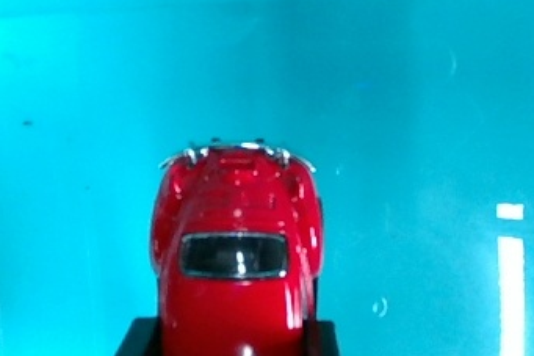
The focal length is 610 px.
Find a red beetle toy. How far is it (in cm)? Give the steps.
Location: (235, 226)
Endpoints: (162, 321), (303, 321)
Size in pixels = 303 - 162 = 141 px
Actual size: about 3.3 cm
Depth = focal length * actual size / size in pixels = 610 * 3.3 / 141 = 14.3 cm
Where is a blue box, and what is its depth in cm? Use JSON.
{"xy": [511, 47], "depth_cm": 19.5}
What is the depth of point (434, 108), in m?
0.203
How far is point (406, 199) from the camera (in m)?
0.211
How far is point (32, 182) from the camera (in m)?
0.232
